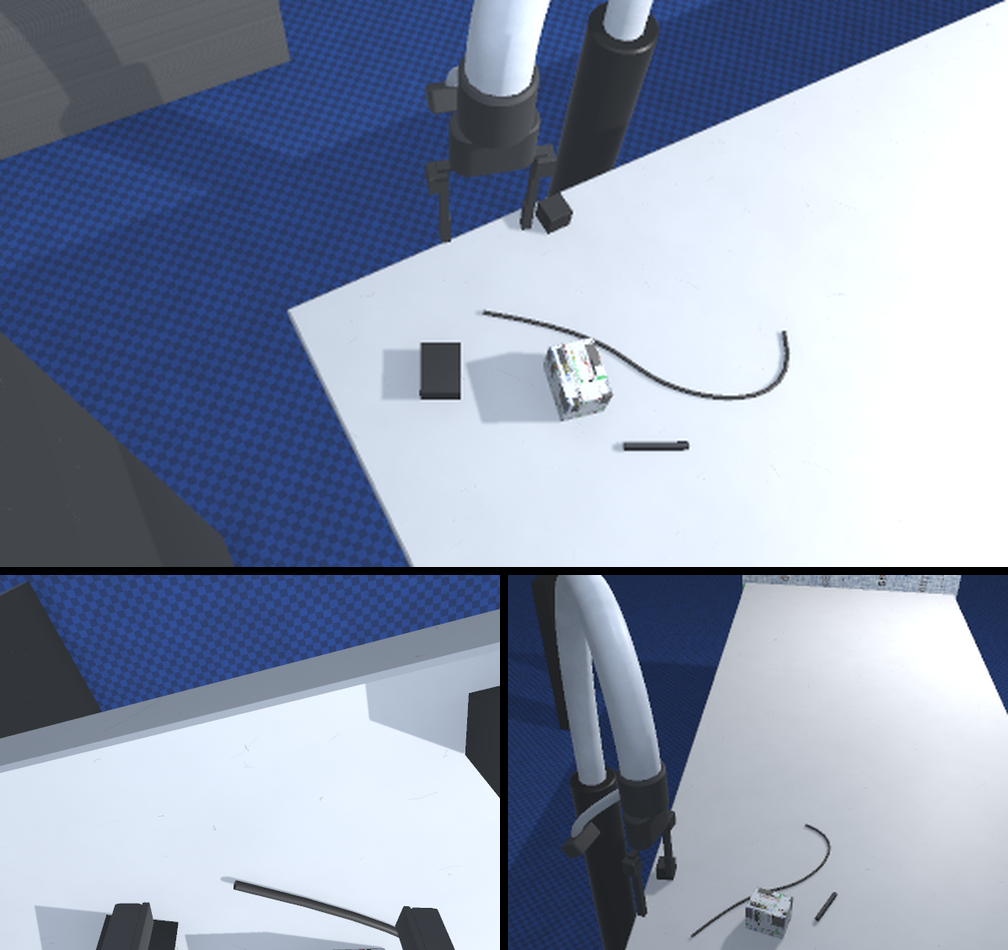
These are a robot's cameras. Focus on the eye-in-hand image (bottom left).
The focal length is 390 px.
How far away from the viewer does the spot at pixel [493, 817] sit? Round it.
17 centimeters

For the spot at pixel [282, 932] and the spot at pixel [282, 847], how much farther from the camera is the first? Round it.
4 centimeters

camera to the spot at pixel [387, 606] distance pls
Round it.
79 centimeters

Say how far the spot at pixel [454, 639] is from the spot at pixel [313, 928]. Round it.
17 centimeters

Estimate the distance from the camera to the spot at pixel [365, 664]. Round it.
14 centimeters

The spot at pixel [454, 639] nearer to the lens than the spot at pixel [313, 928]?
yep

